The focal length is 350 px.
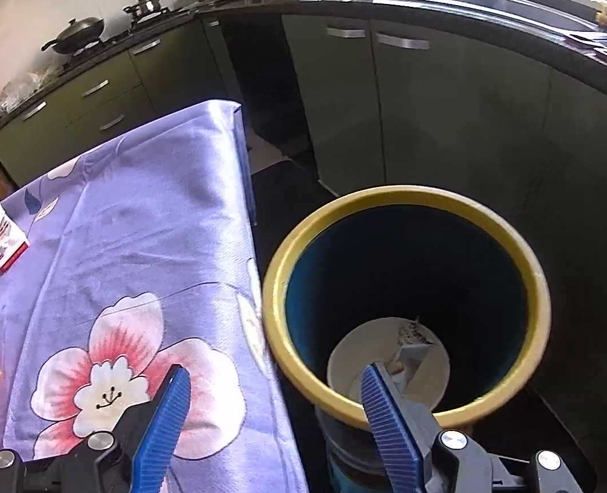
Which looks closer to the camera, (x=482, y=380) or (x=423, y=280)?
(x=482, y=380)

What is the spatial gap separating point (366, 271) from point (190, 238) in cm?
18.9

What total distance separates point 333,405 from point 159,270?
0.161 metres

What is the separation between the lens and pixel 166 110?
65.77 inches

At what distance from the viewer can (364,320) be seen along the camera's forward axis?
1.307 ft

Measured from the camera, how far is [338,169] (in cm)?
116.1

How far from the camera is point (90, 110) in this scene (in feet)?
4.750

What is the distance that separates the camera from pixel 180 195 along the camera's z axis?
12.50 inches

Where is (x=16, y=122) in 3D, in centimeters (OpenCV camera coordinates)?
(-139.6, -68.2, 123.3)

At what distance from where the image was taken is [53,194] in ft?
1.319

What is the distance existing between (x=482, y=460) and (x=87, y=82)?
6.273 feet

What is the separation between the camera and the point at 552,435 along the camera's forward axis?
619 mm

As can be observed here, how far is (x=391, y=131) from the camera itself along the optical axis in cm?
78.4

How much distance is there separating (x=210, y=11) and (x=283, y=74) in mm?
590

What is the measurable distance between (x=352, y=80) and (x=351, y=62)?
0.172 feet

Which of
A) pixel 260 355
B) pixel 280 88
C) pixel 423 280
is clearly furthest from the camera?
pixel 280 88

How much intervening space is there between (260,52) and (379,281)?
1110 mm

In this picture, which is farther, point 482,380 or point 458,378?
point 458,378

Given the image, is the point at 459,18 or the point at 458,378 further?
the point at 459,18

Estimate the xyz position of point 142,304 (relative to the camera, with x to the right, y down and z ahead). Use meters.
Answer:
(-0.115, 0.040, 0.231)

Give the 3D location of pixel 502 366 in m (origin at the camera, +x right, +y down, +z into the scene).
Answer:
(0.162, 0.090, 0.237)

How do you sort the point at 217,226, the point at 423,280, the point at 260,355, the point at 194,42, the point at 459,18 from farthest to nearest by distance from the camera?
1. the point at 194,42
2. the point at 459,18
3. the point at 423,280
4. the point at 217,226
5. the point at 260,355

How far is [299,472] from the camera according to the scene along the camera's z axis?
0.182m
